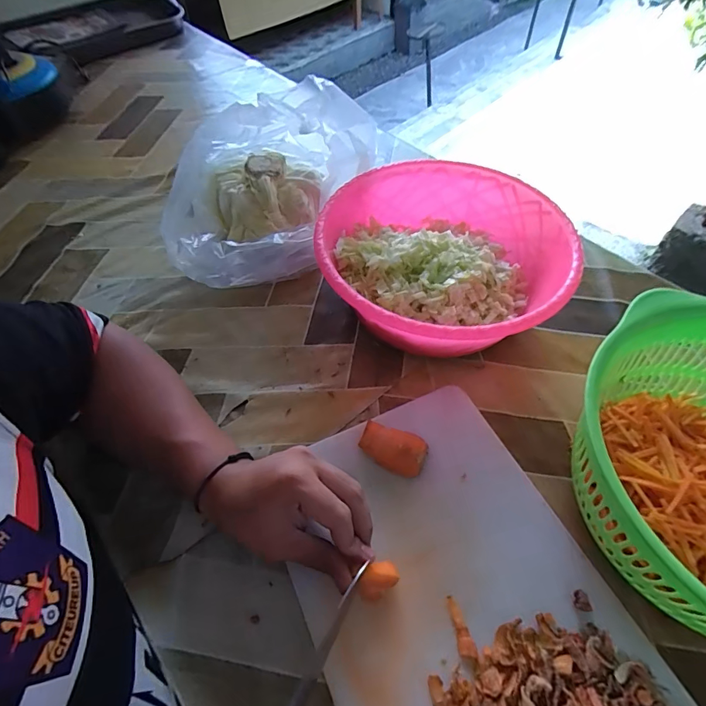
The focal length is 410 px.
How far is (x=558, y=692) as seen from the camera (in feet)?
0.819

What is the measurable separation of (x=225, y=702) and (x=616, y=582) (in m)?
0.277

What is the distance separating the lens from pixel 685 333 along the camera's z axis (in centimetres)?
30.5

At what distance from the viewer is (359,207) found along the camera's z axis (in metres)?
0.449

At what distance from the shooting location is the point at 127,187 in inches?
22.69

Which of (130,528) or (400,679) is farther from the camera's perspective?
(130,528)

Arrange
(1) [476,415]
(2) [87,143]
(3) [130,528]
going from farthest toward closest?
1. (2) [87,143]
2. (1) [476,415]
3. (3) [130,528]

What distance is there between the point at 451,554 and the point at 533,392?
0.555ft

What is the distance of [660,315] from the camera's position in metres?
0.293

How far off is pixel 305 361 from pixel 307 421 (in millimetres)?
67

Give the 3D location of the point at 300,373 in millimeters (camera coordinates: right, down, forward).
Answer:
(-52, 20, 407)

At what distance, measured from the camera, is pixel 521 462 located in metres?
0.355

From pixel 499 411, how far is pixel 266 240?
11.06 inches

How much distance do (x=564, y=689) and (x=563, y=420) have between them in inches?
7.80

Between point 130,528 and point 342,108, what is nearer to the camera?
point 130,528

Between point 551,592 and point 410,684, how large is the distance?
0.114 metres

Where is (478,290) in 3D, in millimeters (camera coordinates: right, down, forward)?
(123, -62, 405)

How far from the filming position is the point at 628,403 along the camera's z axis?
33.8 cm

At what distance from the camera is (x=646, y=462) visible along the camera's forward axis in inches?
11.77

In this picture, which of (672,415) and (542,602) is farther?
(672,415)

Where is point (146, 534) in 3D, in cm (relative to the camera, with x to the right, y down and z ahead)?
(-15.9, 13.9, 31.7)

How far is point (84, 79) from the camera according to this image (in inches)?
29.67

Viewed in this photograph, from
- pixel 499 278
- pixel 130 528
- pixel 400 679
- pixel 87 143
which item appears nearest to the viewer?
pixel 400 679
